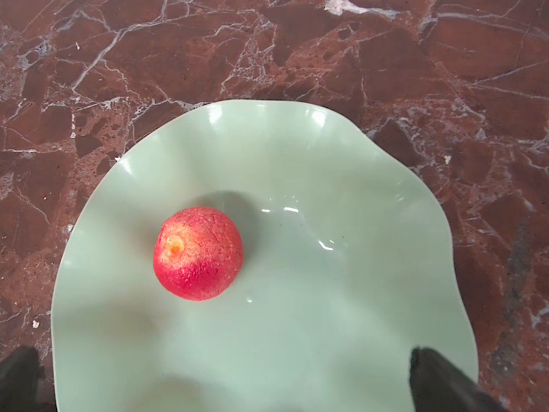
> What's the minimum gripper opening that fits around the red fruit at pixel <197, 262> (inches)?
2.2 inches, roughly.
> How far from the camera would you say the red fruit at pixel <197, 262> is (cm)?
About 22.4 centimeters from the camera.
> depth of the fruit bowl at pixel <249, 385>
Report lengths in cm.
Estimated at 23.2 centimeters.
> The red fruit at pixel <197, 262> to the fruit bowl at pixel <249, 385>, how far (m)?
I get 0.080 meters.
